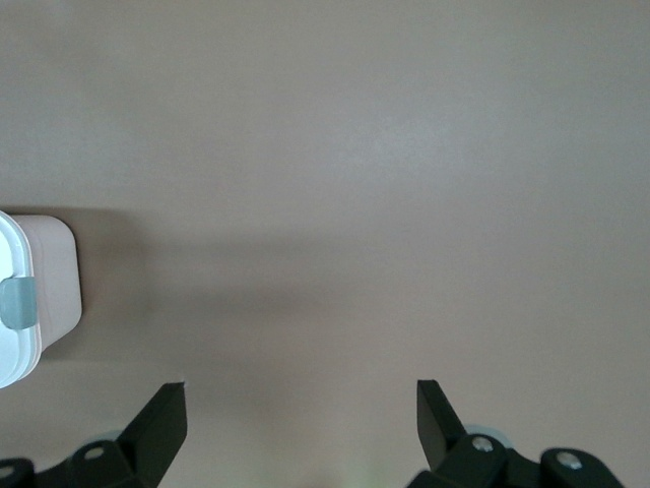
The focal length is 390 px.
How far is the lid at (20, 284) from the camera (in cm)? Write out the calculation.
Physical size ≈ 19.5 cm
Edges: (20, 229), (20, 378)
Size in the image = 378 - 229 = 149 px
Depth = focal length · physical size / size in the image = 390 · 19.5 / 149 = 51.0 cm
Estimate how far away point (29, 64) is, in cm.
58.8
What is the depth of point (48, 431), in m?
0.681
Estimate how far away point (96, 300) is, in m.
0.641
